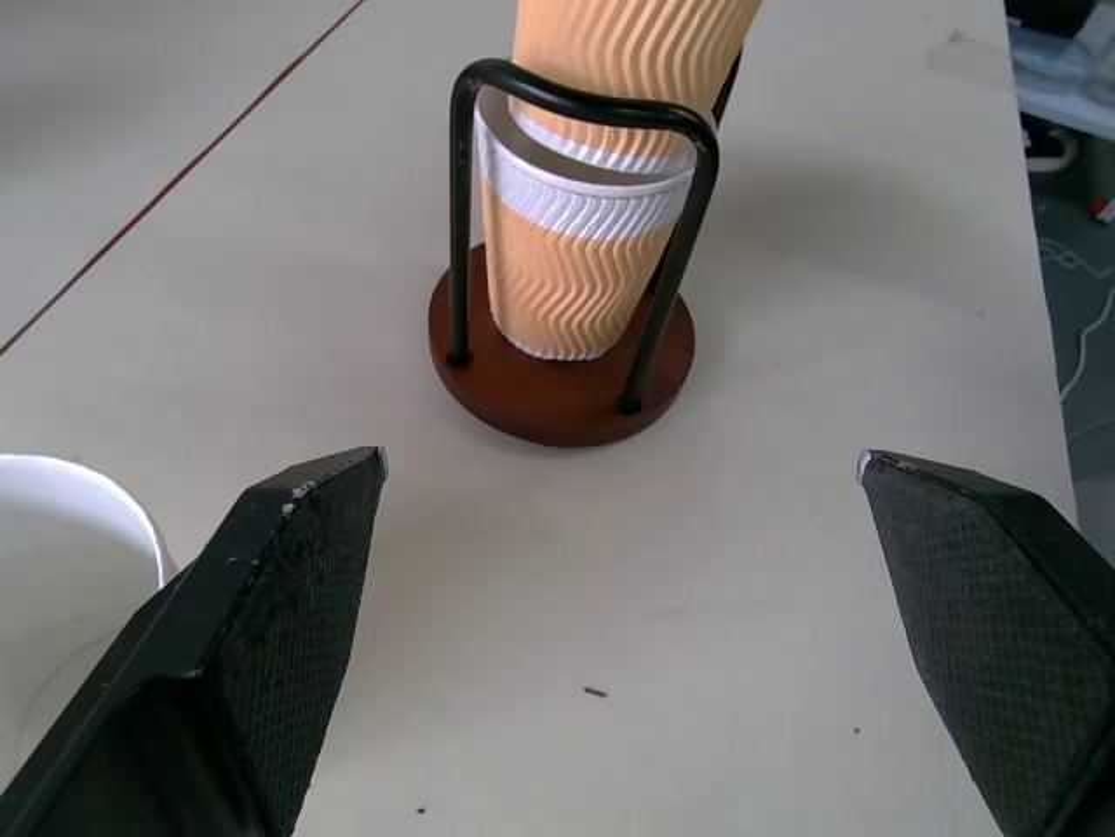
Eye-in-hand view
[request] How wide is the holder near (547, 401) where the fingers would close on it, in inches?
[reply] 2.7 in
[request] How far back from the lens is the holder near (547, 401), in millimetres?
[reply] 238 mm
